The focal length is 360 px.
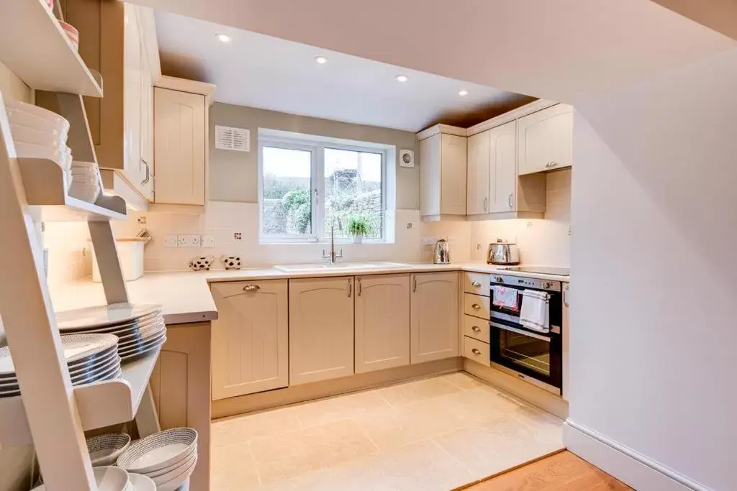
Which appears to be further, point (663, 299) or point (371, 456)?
point (371, 456)

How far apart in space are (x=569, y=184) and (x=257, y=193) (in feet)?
8.34

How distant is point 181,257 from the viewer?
2764 millimetres

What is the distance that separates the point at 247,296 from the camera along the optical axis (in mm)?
2428

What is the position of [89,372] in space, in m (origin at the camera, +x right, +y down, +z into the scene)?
(-0.47, 0.21, 0.61)

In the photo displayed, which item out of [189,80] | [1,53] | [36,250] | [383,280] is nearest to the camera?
[36,250]

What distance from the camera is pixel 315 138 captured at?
3.32m

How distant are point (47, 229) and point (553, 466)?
2657 mm

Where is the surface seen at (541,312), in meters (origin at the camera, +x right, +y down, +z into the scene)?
(1.15, 0.44, 2.40)

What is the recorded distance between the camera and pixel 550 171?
2969 mm

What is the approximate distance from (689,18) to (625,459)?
1.83 meters

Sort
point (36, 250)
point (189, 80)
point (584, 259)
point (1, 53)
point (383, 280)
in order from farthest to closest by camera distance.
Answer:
point (383, 280)
point (189, 80)
point (584, 259)
point (1, 53)
point (36, 250)

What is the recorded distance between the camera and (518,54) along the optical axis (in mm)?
1353

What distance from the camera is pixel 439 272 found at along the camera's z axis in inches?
122

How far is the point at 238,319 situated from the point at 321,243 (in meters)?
1.14

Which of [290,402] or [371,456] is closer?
[371,456]

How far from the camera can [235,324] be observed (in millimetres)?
2391

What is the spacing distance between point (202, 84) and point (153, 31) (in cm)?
61

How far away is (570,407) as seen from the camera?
79.4 inches

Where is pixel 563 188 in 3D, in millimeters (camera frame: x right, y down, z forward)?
(1581, -460, 2934)

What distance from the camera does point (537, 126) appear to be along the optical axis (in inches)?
110

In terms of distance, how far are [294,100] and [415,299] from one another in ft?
6.18

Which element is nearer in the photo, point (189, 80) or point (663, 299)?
point (663, 299)
